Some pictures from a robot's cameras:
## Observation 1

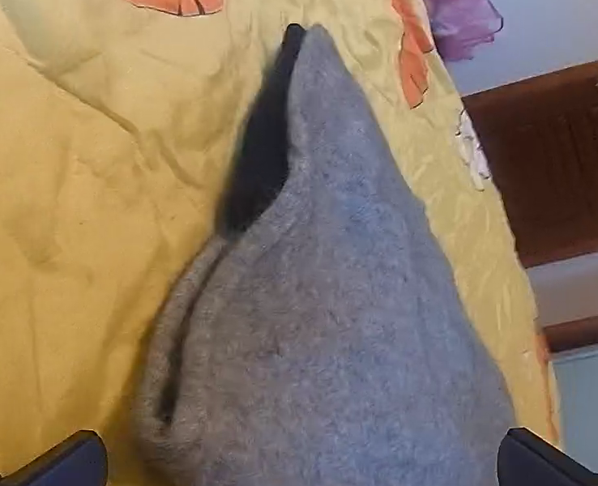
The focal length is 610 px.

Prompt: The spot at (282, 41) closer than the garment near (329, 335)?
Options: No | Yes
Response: No

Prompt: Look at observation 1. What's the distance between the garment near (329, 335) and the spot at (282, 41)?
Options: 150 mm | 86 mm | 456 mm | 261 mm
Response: 150 mm

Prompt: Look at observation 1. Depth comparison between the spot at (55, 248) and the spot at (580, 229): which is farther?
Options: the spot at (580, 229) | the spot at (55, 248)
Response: the spot at (580, 229)

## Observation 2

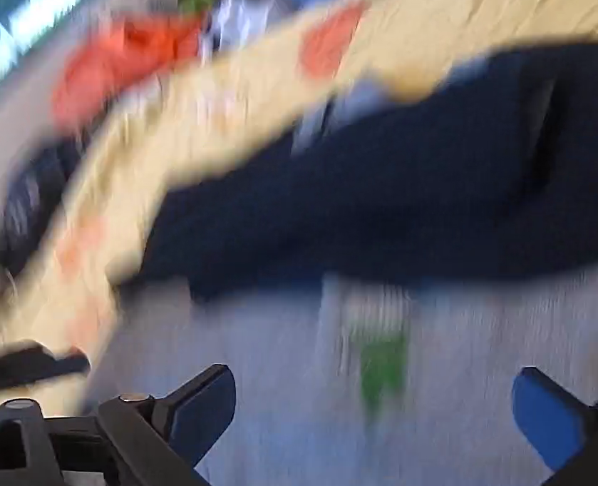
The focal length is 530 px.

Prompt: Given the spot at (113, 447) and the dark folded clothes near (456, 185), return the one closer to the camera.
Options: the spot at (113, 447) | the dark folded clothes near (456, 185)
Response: the spot at (113, 447)

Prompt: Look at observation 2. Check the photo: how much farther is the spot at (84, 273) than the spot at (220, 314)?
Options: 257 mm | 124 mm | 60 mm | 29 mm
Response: 257 mm

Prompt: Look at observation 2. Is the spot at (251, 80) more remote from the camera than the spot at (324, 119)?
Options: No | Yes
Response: Yes

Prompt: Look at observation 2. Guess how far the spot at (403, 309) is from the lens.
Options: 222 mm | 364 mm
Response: 222 mm

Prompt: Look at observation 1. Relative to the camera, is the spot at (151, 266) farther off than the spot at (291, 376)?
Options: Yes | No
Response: No

